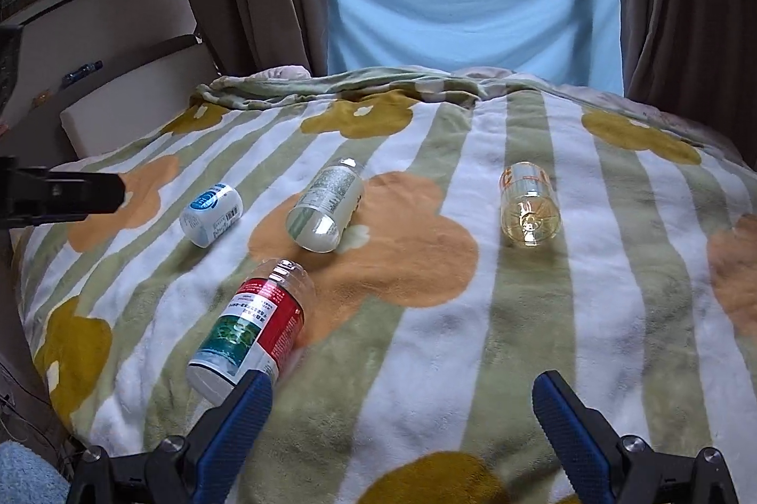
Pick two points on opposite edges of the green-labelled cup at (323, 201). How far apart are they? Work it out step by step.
Real size ~ 5.8 cm
Opposite edges: (302, 191), (352, 215)
Size in pixels = sqrt((352 - 302)**2 + (215 - 191)**2) = 55 px
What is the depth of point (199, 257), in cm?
35.9
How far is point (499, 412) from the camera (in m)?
0.191
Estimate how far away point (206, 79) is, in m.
0.919
